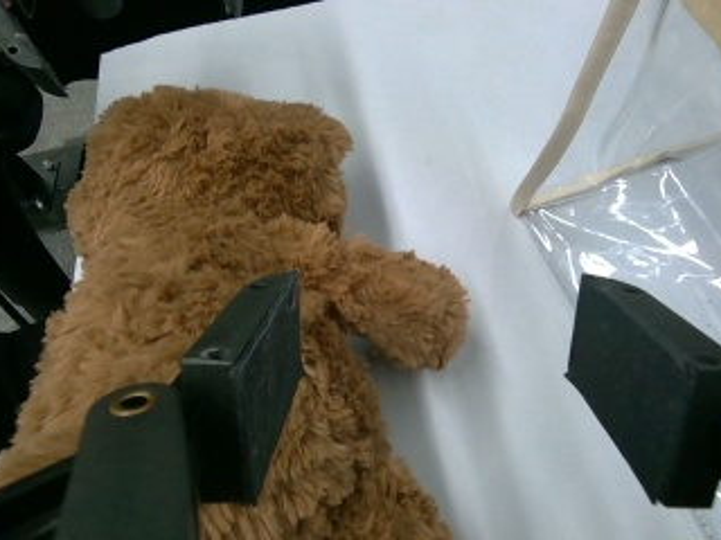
Depth of the point at x=233, y=291 from the viewer? Report lengths in centimetres. Tell me briefly. 17.2 centimetres or so.
Camera-wise, the point at x=339, y=403 or the point at x=183, y=136, which is closer? Answer in a sentence. It looks like the point at x=339, y=403 is nearer.
How far from the camera would you say the point at x=433, y=172 is? Report lengths in centimetres. Answer in a sentence. It's 34.7 centimetres away.
How far back from the lens is the point at x=244, y=424? Report lengths in centimetres. Tell me briefly. About 7.0 centimetres from the camera.
What's the range from the camera to the point at x=442, y=293? Report lengths in centimetres. Answer in a sentence. The camera is 21.9 centimetres from the point at x=442, y=293.
How far does the camera sit from the point at x=307, y=228? Report lengths in centimetres. Tell me briefly. 21.6 centimetres, roughly.
